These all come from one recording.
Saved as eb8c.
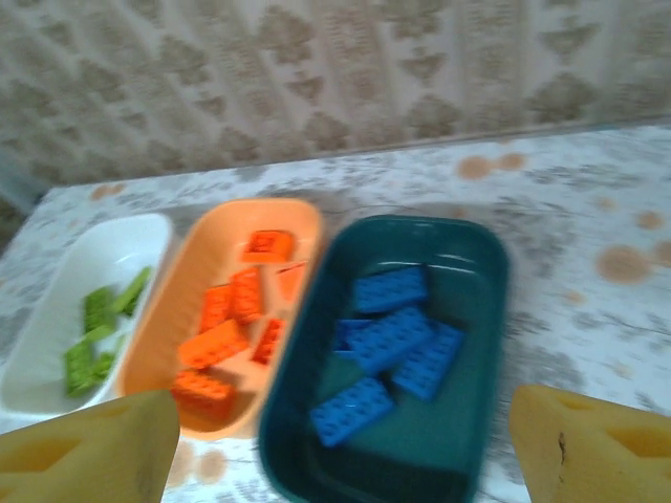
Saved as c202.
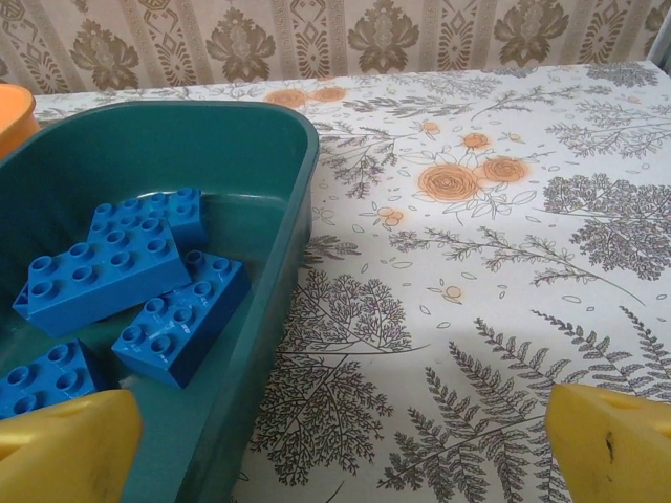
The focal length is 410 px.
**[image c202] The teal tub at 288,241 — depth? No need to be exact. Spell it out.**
sixteen centimetres

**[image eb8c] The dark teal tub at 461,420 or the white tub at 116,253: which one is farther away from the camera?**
the white tub

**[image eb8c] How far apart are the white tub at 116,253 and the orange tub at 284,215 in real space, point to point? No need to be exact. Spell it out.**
twenty-six centimetres

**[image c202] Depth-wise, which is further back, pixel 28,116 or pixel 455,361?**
pixel 28,116

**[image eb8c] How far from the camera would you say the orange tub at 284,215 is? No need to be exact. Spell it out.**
forty-six centimetres

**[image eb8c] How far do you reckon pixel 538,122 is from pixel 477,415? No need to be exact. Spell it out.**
thirty-five centimetres

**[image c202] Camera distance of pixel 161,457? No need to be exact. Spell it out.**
sixteen centimetres

